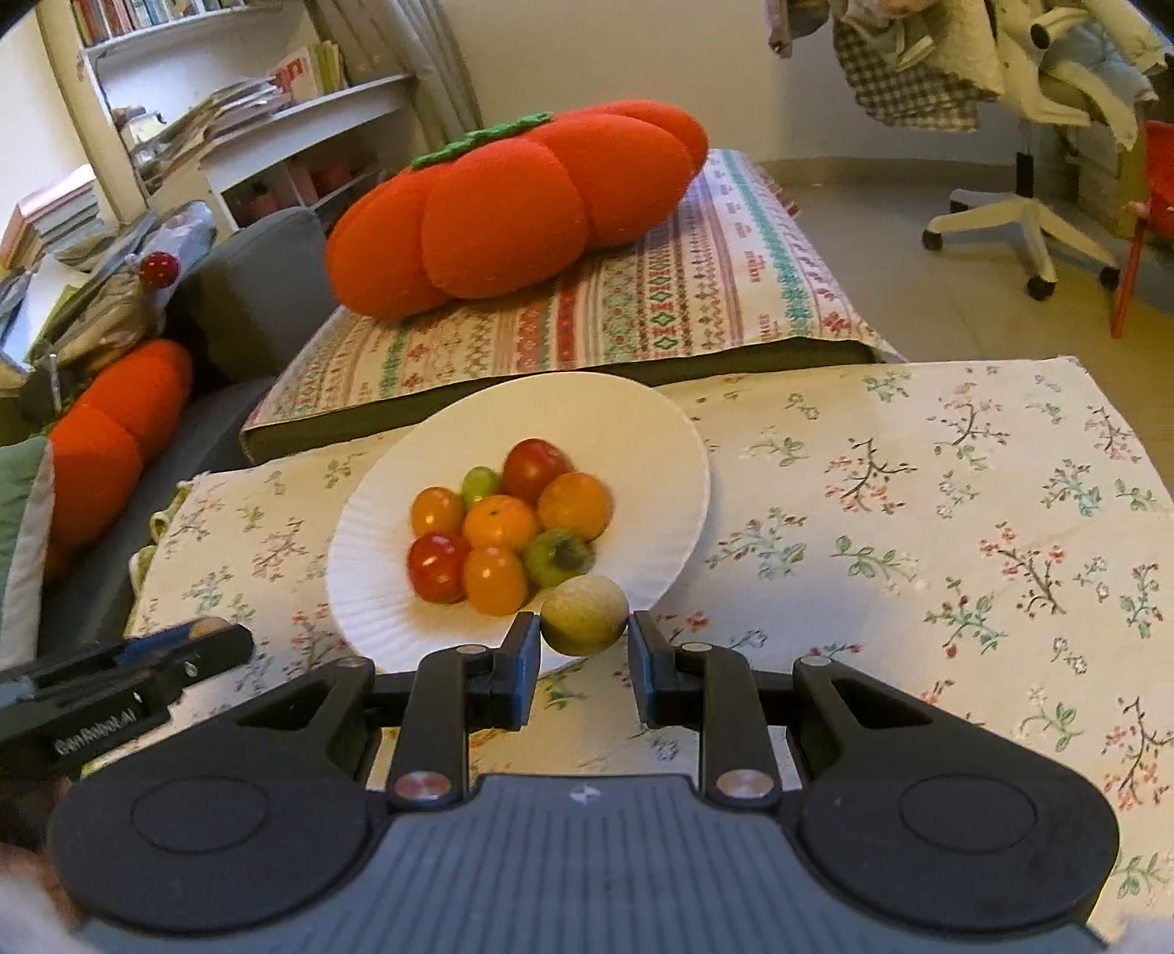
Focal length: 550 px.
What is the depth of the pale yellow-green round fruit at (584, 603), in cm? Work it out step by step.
Actual size ~ 2.1 cm
Endpoints: (584, 575), (584, 655)
Apparent size = 655 - 575 = 80 px
Depth = focal length * actual size / apparent size = 550 * 2.1 / 80 = 14.4 cm
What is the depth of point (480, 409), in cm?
34.9
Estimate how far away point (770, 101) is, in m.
1.349
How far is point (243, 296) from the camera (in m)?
0.508
